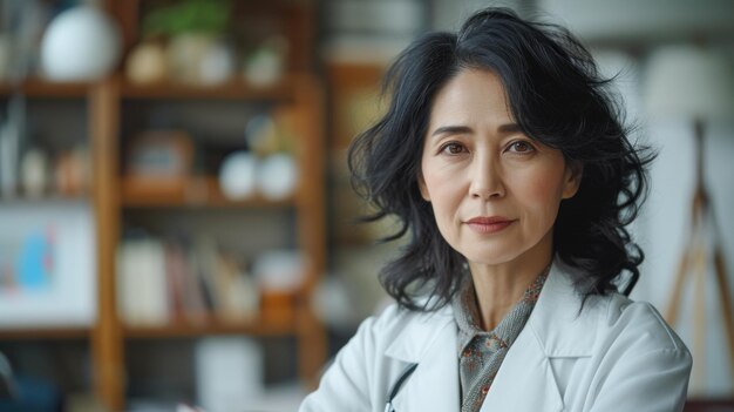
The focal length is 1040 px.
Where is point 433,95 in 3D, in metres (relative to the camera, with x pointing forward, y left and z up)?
(1.30, -0.08, 0.14)

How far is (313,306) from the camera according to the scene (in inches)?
181

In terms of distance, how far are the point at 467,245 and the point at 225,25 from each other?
3.62m

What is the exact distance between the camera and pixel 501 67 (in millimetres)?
1228

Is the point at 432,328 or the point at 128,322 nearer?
the point at 432,328

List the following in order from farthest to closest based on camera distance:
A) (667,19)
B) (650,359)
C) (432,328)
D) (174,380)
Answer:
(174,380) → (667,19) → (432,328) → (650,359)

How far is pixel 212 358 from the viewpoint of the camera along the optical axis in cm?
466

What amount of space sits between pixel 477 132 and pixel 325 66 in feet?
12.6

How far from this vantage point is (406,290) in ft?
4.99

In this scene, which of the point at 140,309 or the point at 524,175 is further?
the point at 140,309

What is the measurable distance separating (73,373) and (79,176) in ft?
3.07

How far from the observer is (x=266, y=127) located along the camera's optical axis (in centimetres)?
468

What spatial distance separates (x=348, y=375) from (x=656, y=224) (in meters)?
2.70

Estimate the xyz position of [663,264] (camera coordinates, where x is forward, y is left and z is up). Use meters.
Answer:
(3.94, -1.13, -0.22)

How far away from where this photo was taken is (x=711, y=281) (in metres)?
3.77

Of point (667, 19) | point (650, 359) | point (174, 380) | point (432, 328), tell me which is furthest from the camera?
point (174, 380)

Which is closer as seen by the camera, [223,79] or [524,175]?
[524,175]

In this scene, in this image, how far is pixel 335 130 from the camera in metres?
5.02

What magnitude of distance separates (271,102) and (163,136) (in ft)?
1.80

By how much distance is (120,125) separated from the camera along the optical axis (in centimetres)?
461

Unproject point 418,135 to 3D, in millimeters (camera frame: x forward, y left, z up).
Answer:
(1335, -66, 91)

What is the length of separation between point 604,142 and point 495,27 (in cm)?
20

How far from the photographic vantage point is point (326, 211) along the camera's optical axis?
16.3 ft
